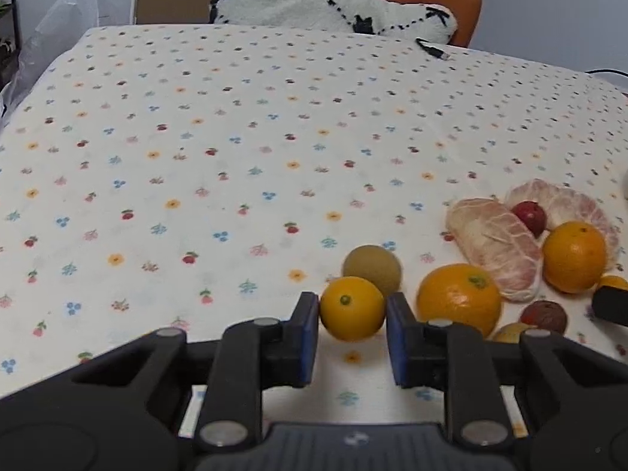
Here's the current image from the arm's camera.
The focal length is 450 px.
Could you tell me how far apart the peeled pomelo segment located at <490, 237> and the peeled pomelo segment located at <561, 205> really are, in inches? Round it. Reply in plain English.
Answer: The distance from the peeled pomelo segment located at <490, 237> to the peeled pomelo segment located at <561, 205> is 3 in.
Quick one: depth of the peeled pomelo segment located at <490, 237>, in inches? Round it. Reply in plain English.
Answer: The scene depth at the peeled pomelo segment located at <490, 237> is 9 in.
